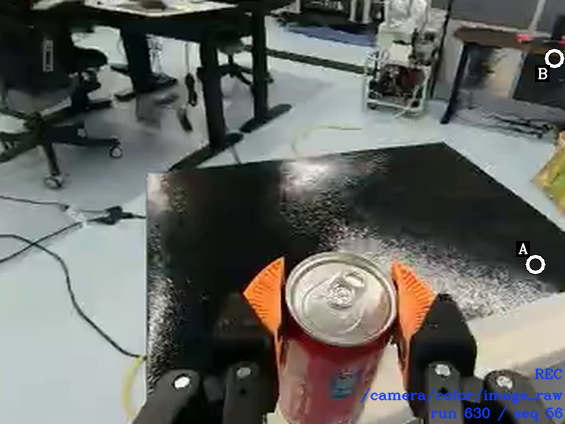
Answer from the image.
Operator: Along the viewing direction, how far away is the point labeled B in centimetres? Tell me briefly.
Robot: I'd estimate 271.5 cm.
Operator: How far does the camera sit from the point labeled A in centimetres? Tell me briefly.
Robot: It's about 37.7 cm away.
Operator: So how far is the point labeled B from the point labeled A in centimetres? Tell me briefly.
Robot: Roughly 323.8 cm.
